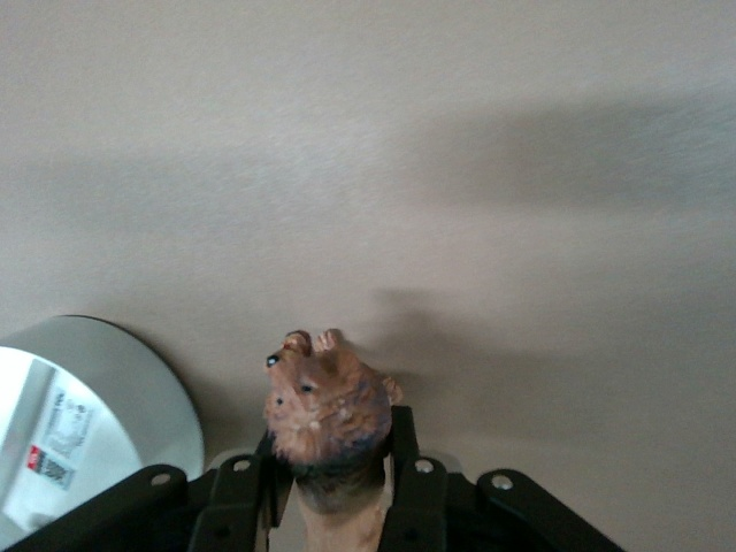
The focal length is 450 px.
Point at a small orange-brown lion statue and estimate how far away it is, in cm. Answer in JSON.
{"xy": [326, 407], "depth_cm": 11.8}
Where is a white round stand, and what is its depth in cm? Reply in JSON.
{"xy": [79, 424], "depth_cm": 18.8}
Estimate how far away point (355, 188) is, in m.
0.167
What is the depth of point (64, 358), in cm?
17.7
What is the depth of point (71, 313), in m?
0.211
